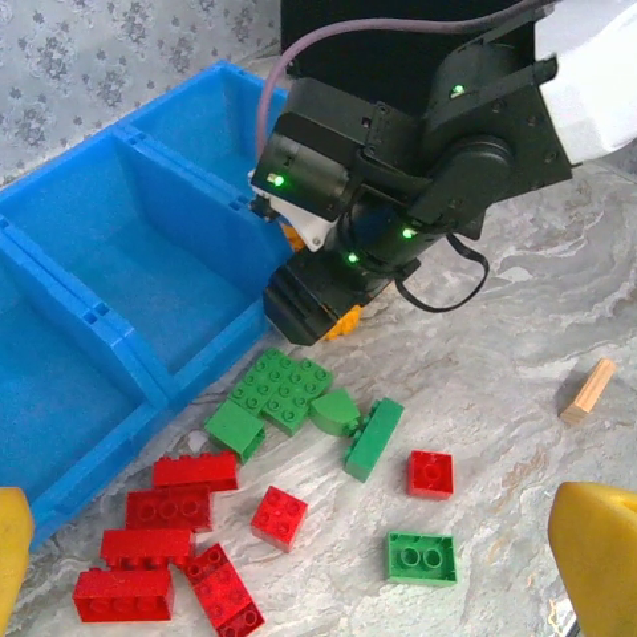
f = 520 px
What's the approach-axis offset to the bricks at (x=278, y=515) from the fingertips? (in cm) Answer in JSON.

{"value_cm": 20.8}

